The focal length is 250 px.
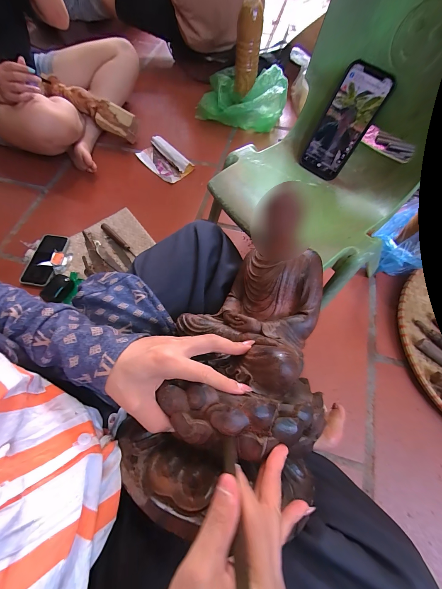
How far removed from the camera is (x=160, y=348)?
237 millimetres

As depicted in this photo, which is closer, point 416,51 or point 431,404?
point 416,51

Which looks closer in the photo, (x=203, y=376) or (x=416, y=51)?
(x=203, y=376)

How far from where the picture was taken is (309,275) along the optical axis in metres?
0.308

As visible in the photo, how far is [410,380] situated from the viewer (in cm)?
54.0

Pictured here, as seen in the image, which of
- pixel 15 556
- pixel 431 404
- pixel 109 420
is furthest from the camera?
pixel 431 404

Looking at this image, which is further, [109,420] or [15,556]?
[109,420]

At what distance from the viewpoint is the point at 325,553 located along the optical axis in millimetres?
234

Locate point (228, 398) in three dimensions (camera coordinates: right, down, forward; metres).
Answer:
(0.007, 0.097, 0.232)

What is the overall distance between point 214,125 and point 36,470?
3.457 feet

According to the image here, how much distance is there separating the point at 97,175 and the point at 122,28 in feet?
2.587

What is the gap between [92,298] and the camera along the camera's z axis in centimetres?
35.0

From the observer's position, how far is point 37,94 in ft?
2.069

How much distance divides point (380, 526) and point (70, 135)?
3.339ft

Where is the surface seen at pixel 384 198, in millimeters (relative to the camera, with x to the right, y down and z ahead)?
(287, -169, 437)

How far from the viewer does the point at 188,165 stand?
0.809m

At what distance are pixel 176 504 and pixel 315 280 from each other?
0.877 ft

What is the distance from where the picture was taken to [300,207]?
0.336m

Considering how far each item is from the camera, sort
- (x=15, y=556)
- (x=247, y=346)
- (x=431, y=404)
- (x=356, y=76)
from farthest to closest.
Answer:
(x=431, y=404) → (x=356, y=76) → (x=247, y=346) → (x=15, y=556)

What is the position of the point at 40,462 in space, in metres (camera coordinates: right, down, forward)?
(-0.155, 0.145, 0.214)

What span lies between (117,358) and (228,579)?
0.177 metres

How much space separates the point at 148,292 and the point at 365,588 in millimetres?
387

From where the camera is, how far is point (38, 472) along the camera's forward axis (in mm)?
208
